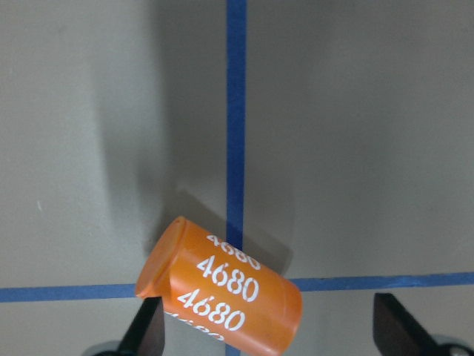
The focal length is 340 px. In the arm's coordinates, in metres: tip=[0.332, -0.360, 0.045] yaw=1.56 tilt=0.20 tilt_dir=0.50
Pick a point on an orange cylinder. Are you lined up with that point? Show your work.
Orange cylinder: at (212, 287)
Spot straight below the gripper: (264, 296)
Offset right in the image ~ -0.024 m
Offset up in the image ~ 0.010 m
Image right, in the arm's axes = (cos(yaw), sin(yaw)) = (cos(1.56), sin(1.56)) = (0.011, 1.000)
Image up, in the arm's axes = (-sin(yaw), cos(yaw)) = (-1.000, 0.011)
Move = offset right * image right + offset up * image up = -0.024 * (0.011, 1.000) + 0.010 * (-1.000, 0.011) = (-0.010, -0.024) m
Goal = tip + move = (0.332, -0.360) + (-0.010, -0.024) = (0.322, -0.384) m
Length of the move = sqrt((-0.010)**2 + (-0.024)**2) = 0.026 m
Lined up (within 0.02 m)? 0.026 >= 0.02, so no
